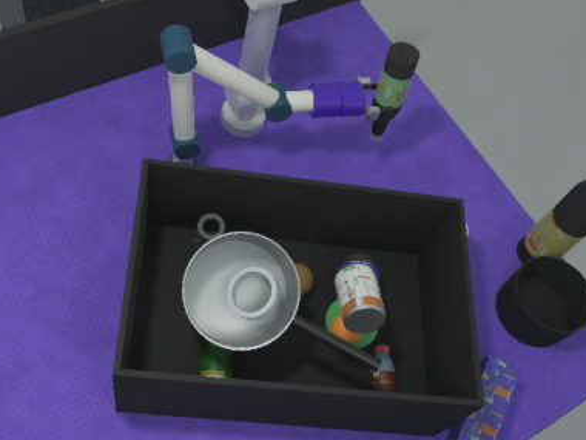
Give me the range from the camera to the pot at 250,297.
129 cm.
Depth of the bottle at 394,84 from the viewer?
137 cm.
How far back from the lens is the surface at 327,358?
136 cm.
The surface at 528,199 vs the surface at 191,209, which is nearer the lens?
The surface at 191,209.
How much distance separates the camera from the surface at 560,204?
143 cm.
